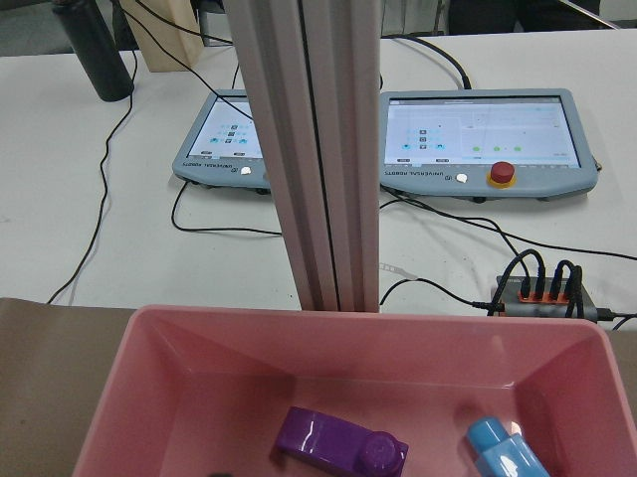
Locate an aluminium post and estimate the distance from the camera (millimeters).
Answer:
[319,149], 238 millimeters

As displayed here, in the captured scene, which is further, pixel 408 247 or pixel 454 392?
pixel 408 247

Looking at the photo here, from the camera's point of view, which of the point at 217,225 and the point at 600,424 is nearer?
the point at 600,424

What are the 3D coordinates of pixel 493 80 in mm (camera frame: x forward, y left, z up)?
(810, -305, 275)

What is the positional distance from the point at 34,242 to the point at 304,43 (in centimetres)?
65.1

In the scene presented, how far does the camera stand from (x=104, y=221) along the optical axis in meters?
0.70

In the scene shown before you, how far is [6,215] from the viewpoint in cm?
73.1

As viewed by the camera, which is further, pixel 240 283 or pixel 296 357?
pixel 240 283

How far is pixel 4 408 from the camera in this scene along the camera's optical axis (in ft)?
1.34

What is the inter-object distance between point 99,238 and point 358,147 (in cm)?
56.5

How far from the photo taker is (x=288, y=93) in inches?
8.28

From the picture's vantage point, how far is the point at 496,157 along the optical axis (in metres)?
0.65

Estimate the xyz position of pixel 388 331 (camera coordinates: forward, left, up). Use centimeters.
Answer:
(32.4, -4.9, -6.7)

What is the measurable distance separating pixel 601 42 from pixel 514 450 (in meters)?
0.84

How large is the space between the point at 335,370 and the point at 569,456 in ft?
0.59

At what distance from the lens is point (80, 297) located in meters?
0.61

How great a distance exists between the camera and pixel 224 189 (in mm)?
711

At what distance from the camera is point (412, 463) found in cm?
34.6
